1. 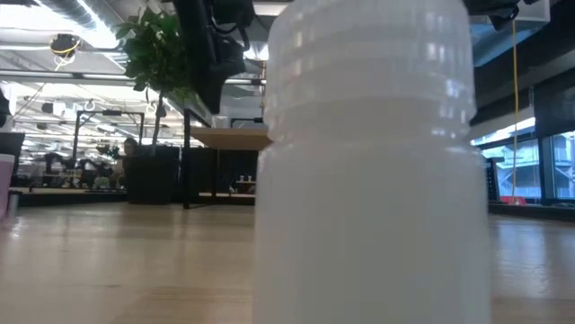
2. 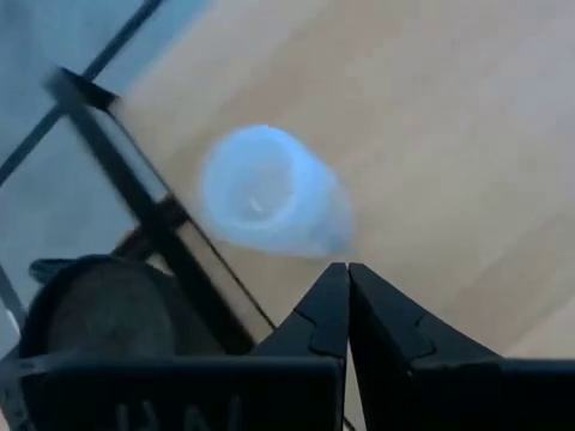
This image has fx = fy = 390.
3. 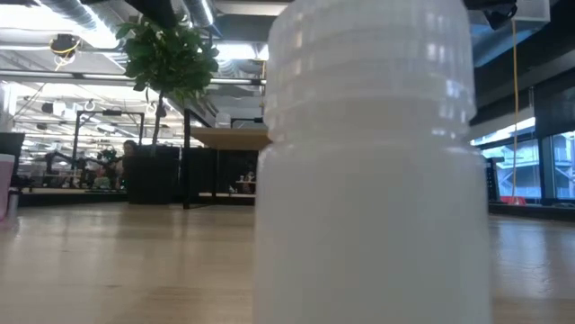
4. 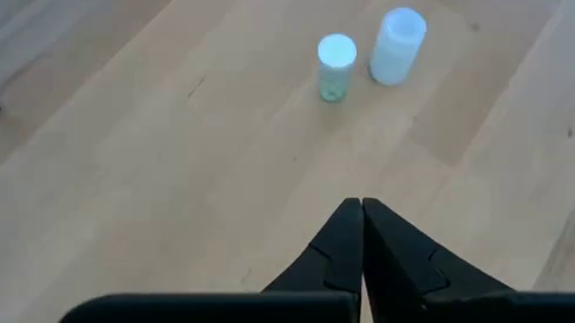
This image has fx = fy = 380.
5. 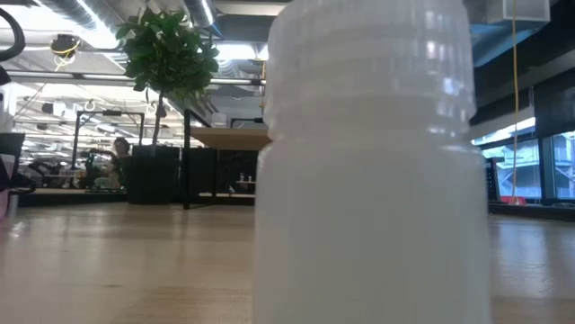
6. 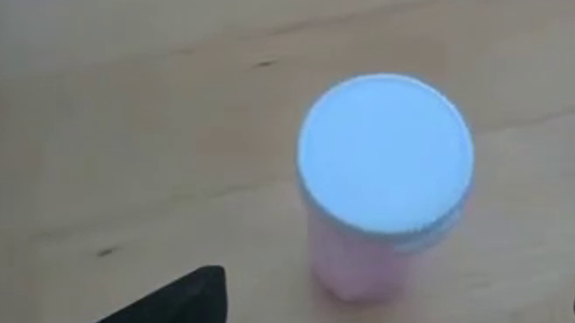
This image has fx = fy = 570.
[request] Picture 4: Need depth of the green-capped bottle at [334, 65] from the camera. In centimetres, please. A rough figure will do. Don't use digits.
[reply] Twenty-six centimetres.
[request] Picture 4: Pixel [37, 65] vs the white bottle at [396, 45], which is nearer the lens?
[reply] The white bottle at [396, 45].
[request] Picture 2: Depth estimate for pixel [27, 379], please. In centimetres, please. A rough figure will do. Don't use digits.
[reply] Twenty-five centimetres.
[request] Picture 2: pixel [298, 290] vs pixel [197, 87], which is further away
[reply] Pixel [197, 87].
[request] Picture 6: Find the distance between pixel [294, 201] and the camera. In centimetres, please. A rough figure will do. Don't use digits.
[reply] Fifteen centimetres.
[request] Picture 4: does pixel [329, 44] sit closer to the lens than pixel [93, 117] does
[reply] Yes.
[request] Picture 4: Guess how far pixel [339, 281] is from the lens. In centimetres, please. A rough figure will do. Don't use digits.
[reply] Six centimetres.
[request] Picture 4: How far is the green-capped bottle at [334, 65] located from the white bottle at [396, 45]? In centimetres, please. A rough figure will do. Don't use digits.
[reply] Five centimetres.
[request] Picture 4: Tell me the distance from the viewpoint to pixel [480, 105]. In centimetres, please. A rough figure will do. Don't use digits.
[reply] Thirty-one centimetres.
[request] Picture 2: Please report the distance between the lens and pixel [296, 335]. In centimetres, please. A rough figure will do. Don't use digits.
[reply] Seven centimetres.
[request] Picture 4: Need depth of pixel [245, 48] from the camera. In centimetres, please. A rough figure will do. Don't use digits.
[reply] Thirty-three centimetres.
